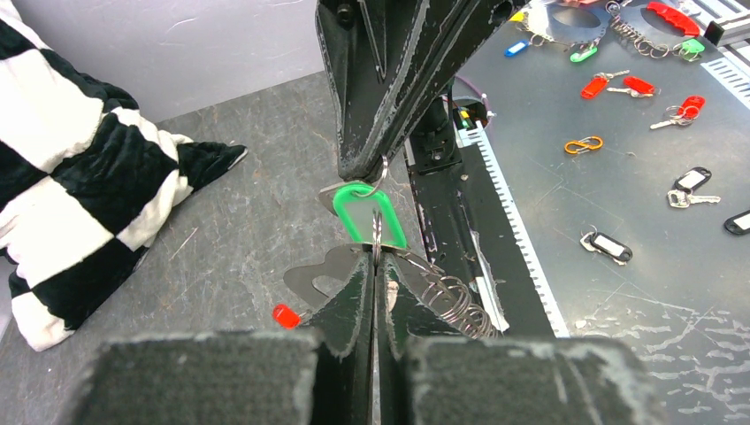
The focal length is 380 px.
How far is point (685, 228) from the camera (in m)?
0.444
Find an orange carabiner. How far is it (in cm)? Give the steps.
Position in the image: (585, 146)
Edge pixels: (564, 149), (602, 140)
Size in pixels = √((602 − 564)² + (149 − 140)²) = 39 px
Physical size ≈ 5.4 cm
Distance = focal length × physical size ÷ size in pixels = 380 × 5.4 ÷ 39 = 52.6 cm
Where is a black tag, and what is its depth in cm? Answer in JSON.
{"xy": [693, 179], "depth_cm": 47.0}
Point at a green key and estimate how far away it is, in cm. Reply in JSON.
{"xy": [355, 207], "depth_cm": 14.7}
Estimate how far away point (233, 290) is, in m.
0.556
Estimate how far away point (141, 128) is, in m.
0.639
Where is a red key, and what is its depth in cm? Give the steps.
Position in the image: (641, 86)
Edge pixels: (624, 78), (653, 92)
Size in pixels = √((653 − 624)² + (92 − 78)²) = 32 px
Physical size ≈ 4.8 cm
Distance = focal length × physical size ÷ size in pixels = 380 × 4.8 ÷ 32 = 57.0 cm
